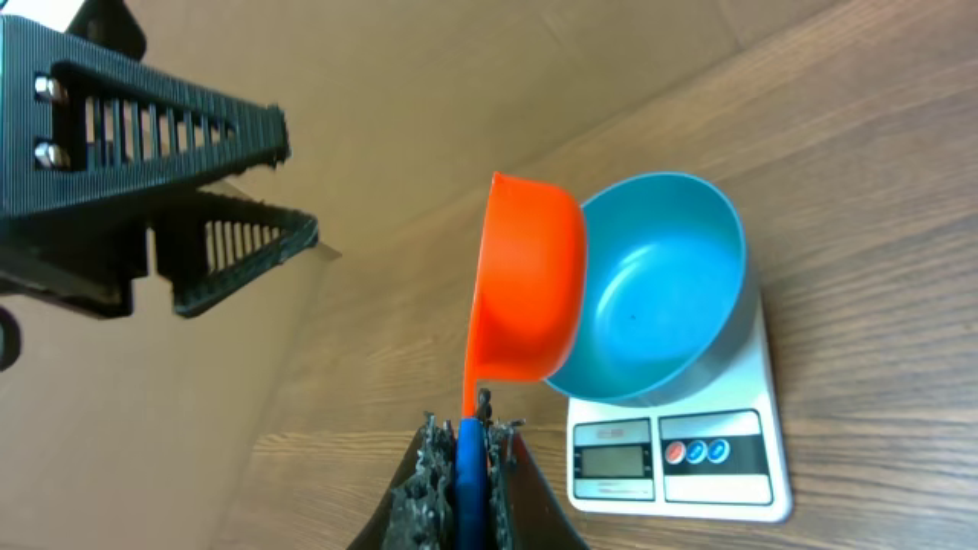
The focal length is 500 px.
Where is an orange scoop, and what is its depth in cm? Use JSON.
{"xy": [535, 234], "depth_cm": 12.4}
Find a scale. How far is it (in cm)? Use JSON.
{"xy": [680, 459], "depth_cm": 32.8}
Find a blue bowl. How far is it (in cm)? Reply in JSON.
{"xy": [670, 292], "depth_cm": 37.1}
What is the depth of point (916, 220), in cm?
31.4
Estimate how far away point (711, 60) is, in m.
0.513
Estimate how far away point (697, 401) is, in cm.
33.4
